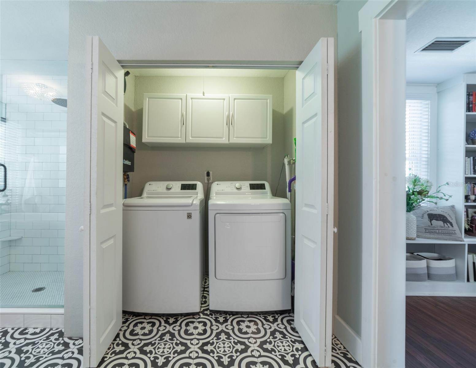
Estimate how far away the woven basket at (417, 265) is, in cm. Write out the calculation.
Opposite edges: (414, 254), (414, 281)
Real span: about 27.8 cm
Span in the image = 281 - 254 = 27 px
Focal length: about 240 px
Depth = focal length * real span / span in the image = 240 * 27.8 / 27 = 247.1 cm
